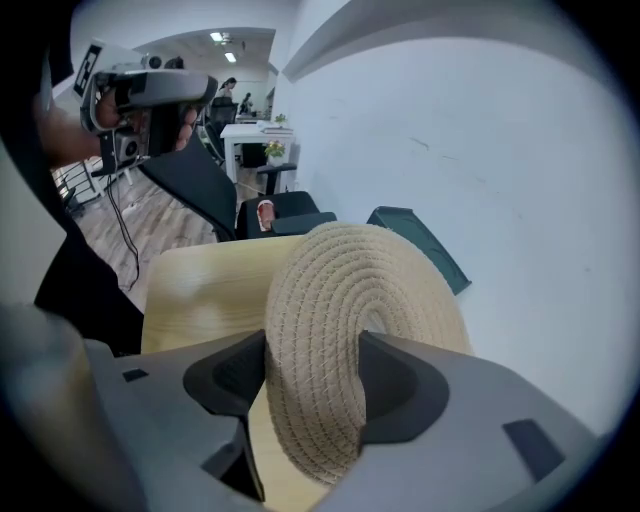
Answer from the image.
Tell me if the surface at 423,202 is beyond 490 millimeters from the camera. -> Nope.
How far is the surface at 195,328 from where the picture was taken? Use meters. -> 0.181 meters.
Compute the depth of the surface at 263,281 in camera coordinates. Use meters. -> 0.249 meters.
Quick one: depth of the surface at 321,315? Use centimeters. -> 8.8 centimeters.
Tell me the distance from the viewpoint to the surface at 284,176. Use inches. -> 67.0 inches.
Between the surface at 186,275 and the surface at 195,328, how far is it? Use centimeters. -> 10.2 centimeters.
